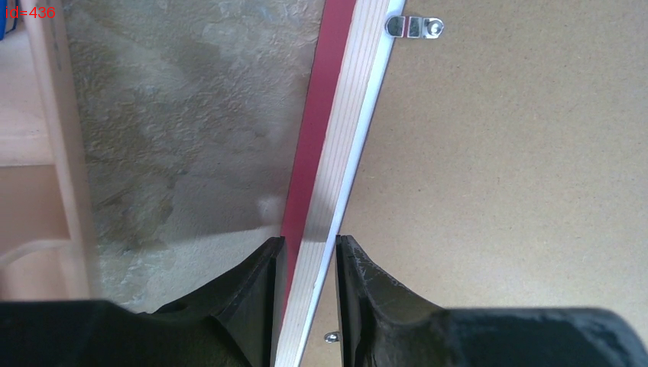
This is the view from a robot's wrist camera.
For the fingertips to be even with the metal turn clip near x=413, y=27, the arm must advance 2.3 in.
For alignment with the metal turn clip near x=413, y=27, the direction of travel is right.
